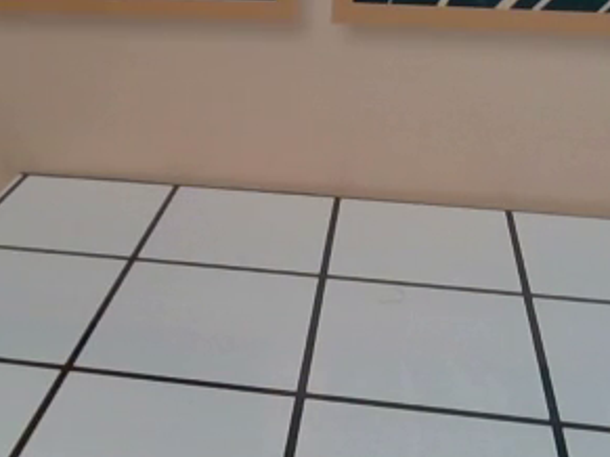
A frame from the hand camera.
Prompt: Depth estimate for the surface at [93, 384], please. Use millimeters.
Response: Roughly 332 millimeters from the viewpoint.

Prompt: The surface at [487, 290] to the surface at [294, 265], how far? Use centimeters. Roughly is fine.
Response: Looks like 10 centimeters.

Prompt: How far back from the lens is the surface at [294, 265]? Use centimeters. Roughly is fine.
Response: Close to 43 centimeters.

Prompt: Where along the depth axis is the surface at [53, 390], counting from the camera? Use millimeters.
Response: Close to 328 millimeters.

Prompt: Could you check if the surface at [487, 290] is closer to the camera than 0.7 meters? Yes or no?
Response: Yes

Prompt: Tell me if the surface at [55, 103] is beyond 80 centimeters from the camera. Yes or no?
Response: No

